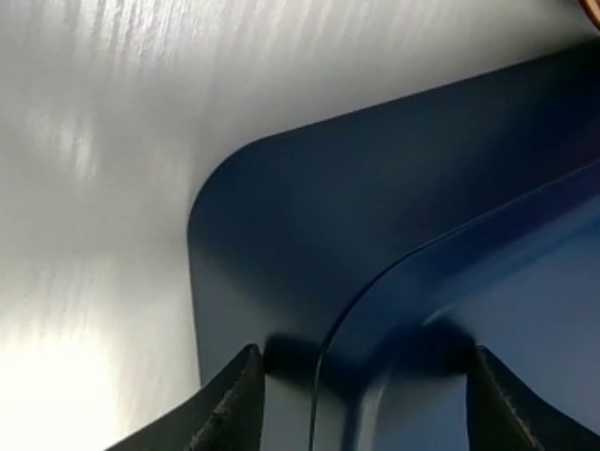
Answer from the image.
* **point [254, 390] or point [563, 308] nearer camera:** point [254, 390]
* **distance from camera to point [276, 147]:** 15.3 cm
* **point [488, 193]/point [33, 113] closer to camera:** point [33, 113]
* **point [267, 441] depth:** 15.0 cm
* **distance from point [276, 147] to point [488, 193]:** 4.8 cm
